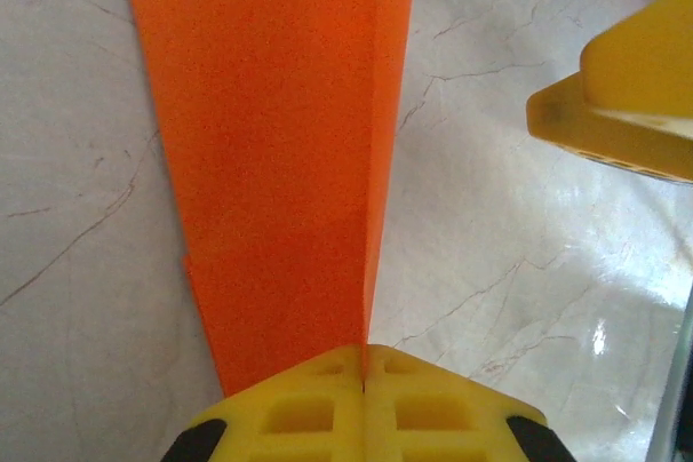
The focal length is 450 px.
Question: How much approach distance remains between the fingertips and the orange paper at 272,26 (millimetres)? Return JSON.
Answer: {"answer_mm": 62}

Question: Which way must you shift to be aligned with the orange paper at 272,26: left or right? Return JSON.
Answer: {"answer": "left"}

